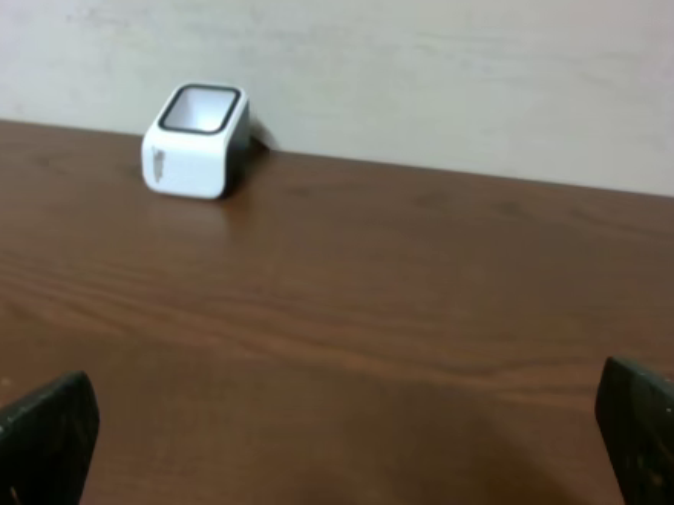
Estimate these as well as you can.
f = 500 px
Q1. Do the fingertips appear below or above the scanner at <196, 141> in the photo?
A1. below

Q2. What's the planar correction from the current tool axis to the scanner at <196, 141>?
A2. left by 5.4 inches / down by 2.0 inches

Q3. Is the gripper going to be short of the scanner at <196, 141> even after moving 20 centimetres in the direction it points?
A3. yep

